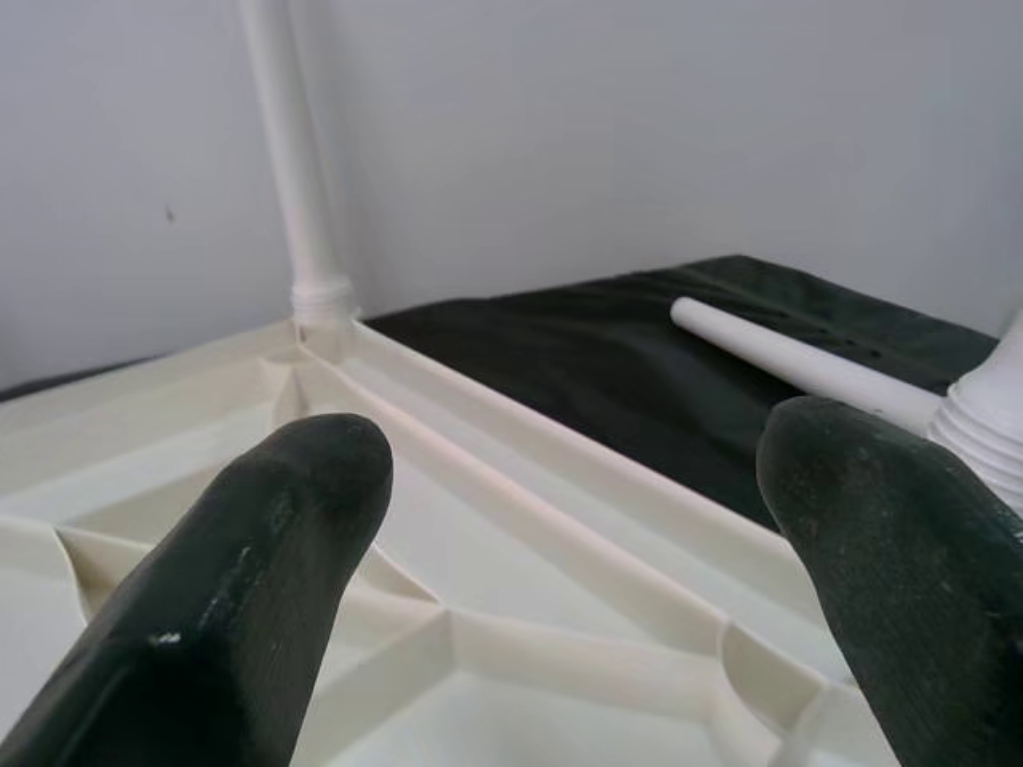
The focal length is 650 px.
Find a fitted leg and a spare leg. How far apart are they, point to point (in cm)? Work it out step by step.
Fitted leg: at (296, 160), depth ≈ 47.2 cm
Spare leg: at (801, 363), depth ≈ 44.2 cm
Difference across the image ≈ 38.6 cm
Depth difference = 47.2 − 44.2 = 3.0 cm
Straight-line distance = √(difference across the image² + depth difference²) = √(38.6² + 3.0²) = 38.7 cm
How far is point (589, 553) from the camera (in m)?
0.279
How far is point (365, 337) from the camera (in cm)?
49.3
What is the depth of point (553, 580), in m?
0.277
